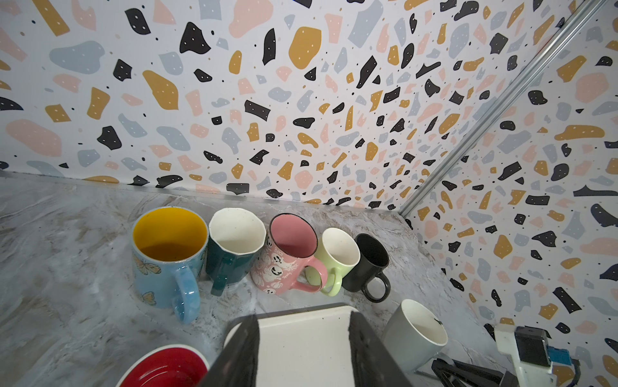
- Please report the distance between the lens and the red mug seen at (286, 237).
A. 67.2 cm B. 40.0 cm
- B. 40.0 cm
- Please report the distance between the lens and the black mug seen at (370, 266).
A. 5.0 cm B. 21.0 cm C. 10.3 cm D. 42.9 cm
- D. 42.9 cm
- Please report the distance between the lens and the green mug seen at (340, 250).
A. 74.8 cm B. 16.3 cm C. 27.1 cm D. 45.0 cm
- D. 45.0 cm
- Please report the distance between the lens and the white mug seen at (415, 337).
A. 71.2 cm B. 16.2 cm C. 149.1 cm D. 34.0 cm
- D. 34.0 cm
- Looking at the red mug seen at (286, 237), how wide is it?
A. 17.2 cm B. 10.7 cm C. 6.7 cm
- B. 10.7 cm
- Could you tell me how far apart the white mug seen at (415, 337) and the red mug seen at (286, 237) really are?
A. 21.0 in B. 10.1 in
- B. 10.1 in
